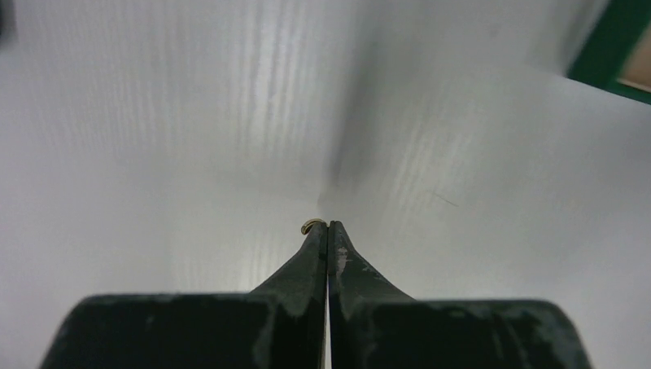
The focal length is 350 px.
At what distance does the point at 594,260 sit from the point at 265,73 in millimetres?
175

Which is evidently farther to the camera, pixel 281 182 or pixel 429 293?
pixel 429 293

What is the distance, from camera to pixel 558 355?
0.099 ft

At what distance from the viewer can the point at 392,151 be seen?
0.491ft

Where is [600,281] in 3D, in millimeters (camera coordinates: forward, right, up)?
(170, 137, -48)

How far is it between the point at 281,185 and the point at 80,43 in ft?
0.319

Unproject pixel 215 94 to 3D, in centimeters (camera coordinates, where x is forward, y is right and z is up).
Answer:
(14.5, -4.5, 3.7)

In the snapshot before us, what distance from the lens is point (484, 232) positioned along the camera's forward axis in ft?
0.536

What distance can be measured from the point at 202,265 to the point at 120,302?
16.2 cm

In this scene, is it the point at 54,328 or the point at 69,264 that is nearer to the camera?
the point at 69,264

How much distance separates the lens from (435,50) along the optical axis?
130 millimetres

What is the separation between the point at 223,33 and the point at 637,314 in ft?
0.789

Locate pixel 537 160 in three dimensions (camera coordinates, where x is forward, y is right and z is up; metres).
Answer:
(0.146, 0.089, 0.010)

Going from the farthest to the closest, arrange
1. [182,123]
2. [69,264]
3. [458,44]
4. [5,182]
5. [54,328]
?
[54,328]
[69,264]
[5,182]
[182,123]
[458,44]

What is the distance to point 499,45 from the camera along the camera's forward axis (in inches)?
5.01

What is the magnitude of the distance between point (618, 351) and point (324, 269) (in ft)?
0.661

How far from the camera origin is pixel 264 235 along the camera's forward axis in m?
0.175

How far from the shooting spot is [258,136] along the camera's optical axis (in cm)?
15.1

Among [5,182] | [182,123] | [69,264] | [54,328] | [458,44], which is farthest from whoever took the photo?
[54,328]

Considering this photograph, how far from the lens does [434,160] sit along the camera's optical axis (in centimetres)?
15.0

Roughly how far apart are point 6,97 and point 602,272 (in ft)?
0.938

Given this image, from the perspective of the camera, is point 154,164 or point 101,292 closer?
point 154,164

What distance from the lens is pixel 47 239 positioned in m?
0.188
